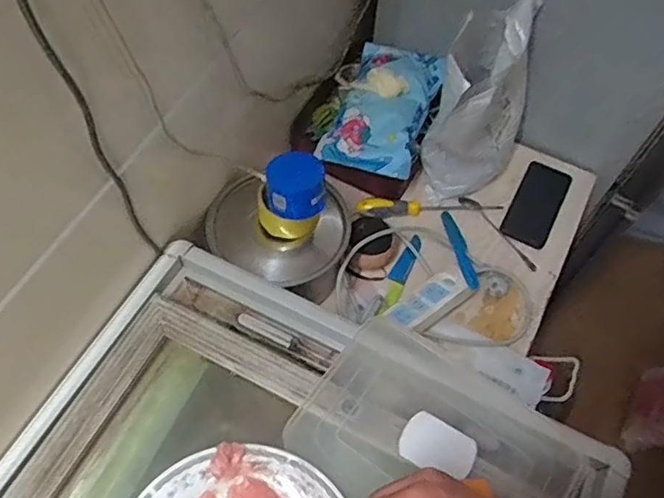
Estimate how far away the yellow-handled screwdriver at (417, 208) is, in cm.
95.1
